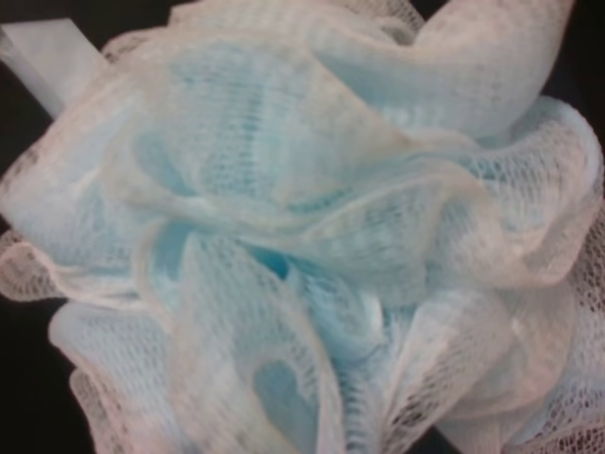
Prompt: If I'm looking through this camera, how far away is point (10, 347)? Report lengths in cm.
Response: 25.3 cm

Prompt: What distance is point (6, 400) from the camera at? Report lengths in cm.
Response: 25.2 cm

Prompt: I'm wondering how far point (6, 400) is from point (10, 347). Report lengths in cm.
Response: 2.3 cm

